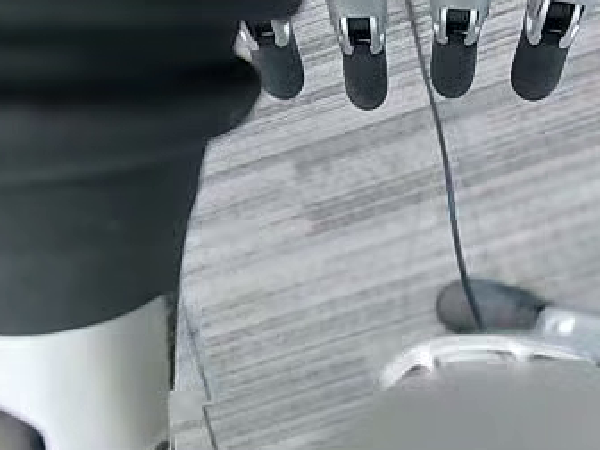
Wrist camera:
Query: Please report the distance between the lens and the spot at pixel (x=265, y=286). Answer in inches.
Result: I'd say 25 in.
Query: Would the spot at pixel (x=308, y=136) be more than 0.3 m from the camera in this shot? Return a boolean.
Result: True
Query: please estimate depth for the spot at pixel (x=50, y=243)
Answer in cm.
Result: Approximately 6 cm.
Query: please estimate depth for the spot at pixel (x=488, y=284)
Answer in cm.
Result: That's 59 cm.
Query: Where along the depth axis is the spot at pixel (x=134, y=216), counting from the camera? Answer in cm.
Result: That's 7 cm.
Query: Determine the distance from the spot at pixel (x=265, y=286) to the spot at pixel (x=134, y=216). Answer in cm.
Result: approx 58 cm
